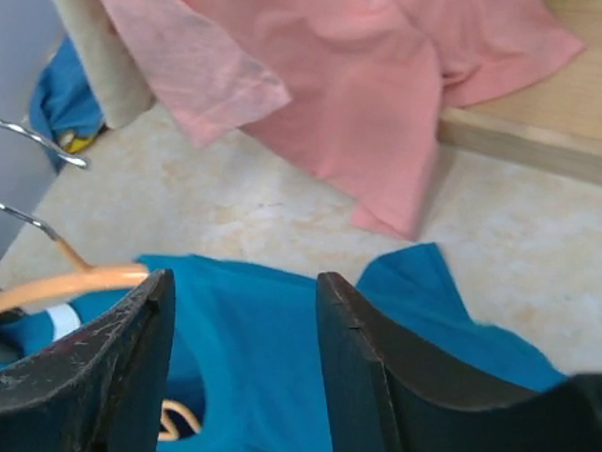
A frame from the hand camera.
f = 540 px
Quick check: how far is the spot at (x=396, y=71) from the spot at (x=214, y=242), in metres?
0.288 metres.
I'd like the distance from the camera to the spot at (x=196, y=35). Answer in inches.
14.4 inches.
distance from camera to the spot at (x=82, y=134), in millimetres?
798 millimetres.
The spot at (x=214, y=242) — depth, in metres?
0.654 metres.
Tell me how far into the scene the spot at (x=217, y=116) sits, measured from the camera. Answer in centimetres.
45.3 centimetres.
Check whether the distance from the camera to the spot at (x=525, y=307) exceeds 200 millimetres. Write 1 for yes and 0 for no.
1
